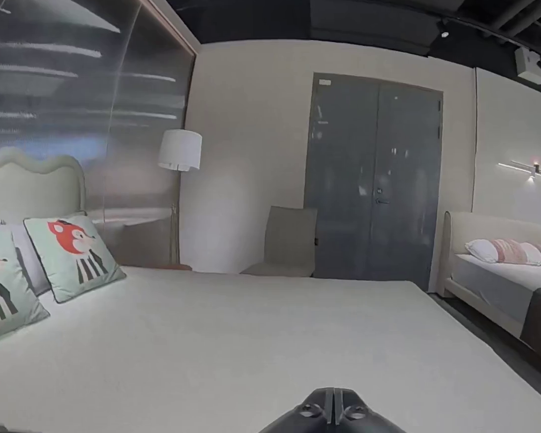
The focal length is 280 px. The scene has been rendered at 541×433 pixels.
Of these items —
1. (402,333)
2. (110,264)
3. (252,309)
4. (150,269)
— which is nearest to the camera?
(402,333)

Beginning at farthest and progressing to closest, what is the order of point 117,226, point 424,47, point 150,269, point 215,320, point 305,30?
point 305,30, point 424,47, point 117,226, point 150,269, point 215,320

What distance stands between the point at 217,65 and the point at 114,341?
315.2 centimetres

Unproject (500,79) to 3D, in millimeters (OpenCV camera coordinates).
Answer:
(2644, -1912, 2470)

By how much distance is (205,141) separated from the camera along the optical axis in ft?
9.93

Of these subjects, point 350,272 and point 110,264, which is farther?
point 350,272

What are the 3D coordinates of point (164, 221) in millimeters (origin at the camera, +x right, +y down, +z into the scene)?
(-1085, 24, 2815)

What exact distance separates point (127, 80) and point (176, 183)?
4.137ft

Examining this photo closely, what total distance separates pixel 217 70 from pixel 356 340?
3224 mm

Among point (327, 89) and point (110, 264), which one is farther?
point (327, 89)

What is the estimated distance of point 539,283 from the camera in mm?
1202

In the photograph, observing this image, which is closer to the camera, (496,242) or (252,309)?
(252,309)

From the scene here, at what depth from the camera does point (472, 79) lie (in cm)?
257.0

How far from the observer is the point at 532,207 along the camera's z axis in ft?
7.93

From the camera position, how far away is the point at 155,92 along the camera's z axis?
8.115 feet

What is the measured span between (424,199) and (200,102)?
8.842 ft

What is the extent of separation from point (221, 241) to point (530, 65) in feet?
14.35

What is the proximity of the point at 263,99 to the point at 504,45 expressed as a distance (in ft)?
10.66

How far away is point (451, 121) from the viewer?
8.631 feet

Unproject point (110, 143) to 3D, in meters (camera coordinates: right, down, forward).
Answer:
(-1.233, -0.590, 1.955)

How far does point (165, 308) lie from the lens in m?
0.91

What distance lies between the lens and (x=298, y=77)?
2.89m

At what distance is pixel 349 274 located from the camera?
9.397ft
